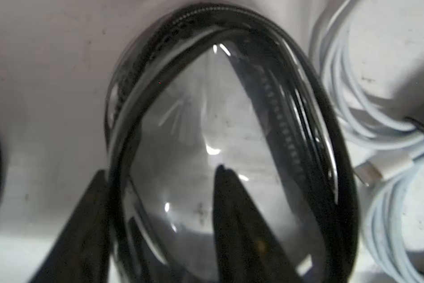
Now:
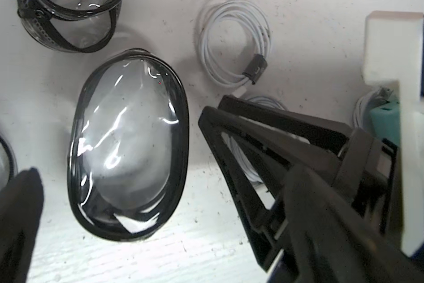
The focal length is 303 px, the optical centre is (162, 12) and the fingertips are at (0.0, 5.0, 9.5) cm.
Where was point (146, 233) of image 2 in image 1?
out of view
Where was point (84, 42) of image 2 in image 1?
out of view
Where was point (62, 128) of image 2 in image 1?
[90, 112]
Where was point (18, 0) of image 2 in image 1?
out of view
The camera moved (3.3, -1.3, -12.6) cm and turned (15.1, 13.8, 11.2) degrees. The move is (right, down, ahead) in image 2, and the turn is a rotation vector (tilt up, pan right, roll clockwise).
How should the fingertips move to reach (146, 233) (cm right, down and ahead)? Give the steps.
Same point in image 1: out of view, so can't triangulate
Estimated depth ≈ 19.2 cm
Right of the camera ≈ -1.0 cm
Down from the camera ≈ 13.1 cm
Offset = (right, down, depth) - fingertips = (-1.0, 13.1, 19.2) - (0.0, 5.0, 9.5) = (-1.0, 8.1, 9.7) cm
Would closing now pinch that exact spot? no
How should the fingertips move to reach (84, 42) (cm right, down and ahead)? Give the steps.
Same point in image 1: out of view, so can't triangulate
Estimated depth ≈ 22.9 cm
Right of the camera = (x - centre x) * depth / focal length = (84 - 162) * 22.9 / 303 = -5.9 cm
Down from the camera = (y - centre y) * depth / focal length = (42 - 12) * 22.9 / 303 = 2.3 cm
Offset = (right, down, depth) - fingertips = (-5.9, 2.3, 22.9) - (0.0, 5.0, 9.5) = (-5.9, -2.7, 13.4) cm
Would closing now pinch that exact spot? no
